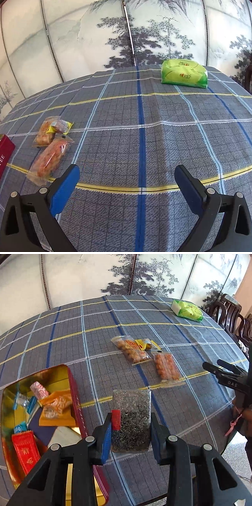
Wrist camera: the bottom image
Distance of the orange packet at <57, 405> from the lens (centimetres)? The depth is 16.6 centimetres.
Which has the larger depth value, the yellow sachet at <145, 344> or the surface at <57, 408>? The yellow sachet at <145, 344>, it's more distant.
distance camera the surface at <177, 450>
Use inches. 2.3 inches from the camera.
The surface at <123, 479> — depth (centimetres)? That's 14.6 centimetres.
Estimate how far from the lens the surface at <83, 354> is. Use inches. I'd estimate 10.6 inches.
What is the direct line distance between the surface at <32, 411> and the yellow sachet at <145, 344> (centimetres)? 28.5 centimetres or so.
